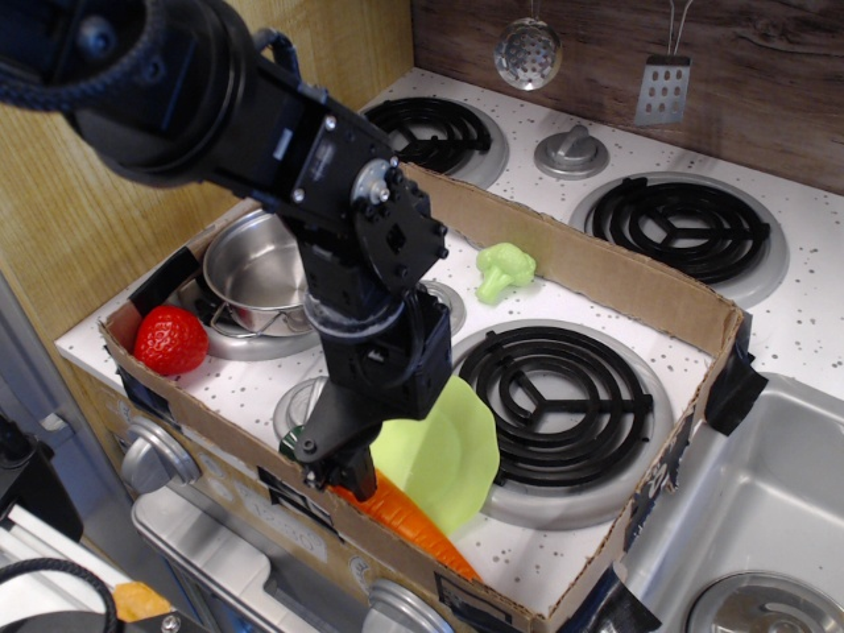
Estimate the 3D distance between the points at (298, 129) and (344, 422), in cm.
13.9
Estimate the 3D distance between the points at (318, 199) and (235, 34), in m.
0.06
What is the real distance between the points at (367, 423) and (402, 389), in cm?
2.3
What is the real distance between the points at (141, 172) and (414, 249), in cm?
11.6
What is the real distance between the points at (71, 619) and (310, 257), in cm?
14.9
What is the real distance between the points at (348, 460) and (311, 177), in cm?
14.3
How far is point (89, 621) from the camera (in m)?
0.27
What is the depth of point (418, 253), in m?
0.29
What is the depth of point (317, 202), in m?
0.24
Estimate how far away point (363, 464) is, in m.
0.34
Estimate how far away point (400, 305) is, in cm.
30.7
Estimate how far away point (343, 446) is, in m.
0.34
